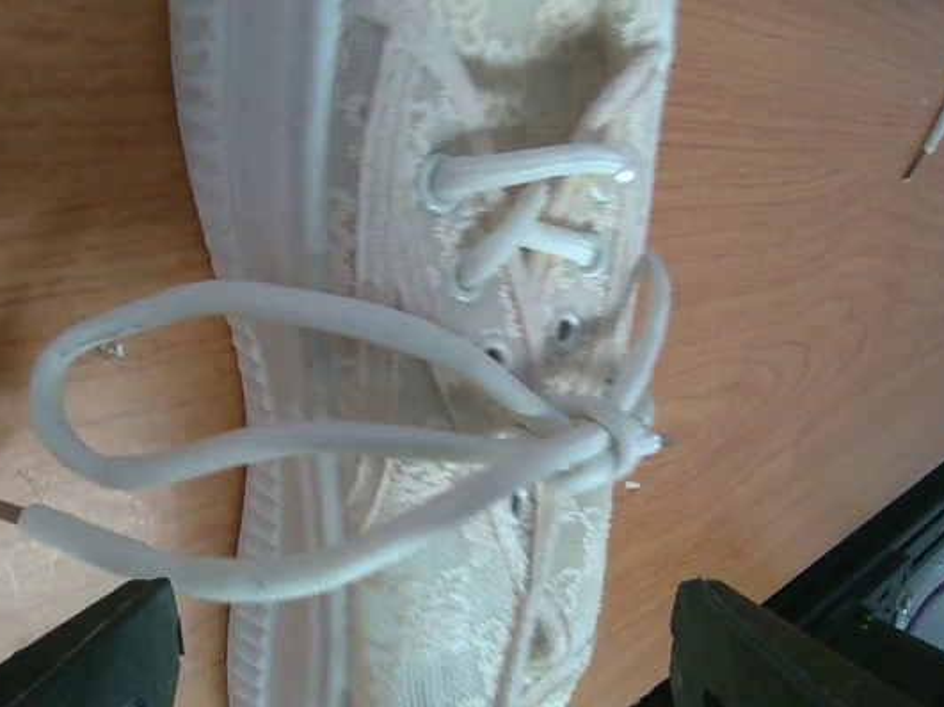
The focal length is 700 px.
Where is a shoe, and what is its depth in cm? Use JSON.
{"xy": [420, 123], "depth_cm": 10.2}
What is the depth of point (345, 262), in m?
0.10
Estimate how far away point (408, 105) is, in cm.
10.0
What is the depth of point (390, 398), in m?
0.11
